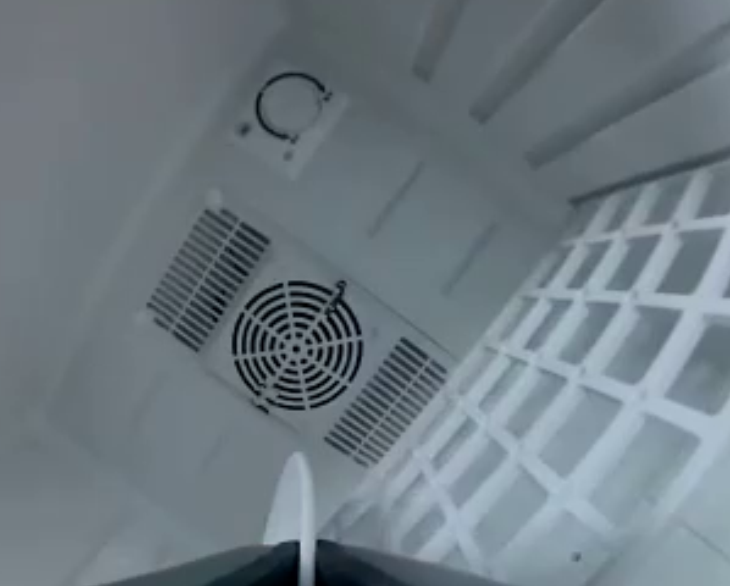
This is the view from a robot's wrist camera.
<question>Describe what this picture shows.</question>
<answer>It shows the inside of a pale, box-like compartment, seen at a tilt, with a round vent grille between two slotted vents on one wall, a white grid rack on the right, and part of a gripper at the bottom edge.</answer>
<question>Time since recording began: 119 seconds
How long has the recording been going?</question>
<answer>119 seconds</answer>
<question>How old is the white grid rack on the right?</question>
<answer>The photo doesn't show how old the rack is.</answer>
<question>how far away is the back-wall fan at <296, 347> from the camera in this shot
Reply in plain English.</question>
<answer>The depth is 221 millimetres.</answer>
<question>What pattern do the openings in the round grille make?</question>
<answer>They make concentric rings crossed by spokes.</answer>
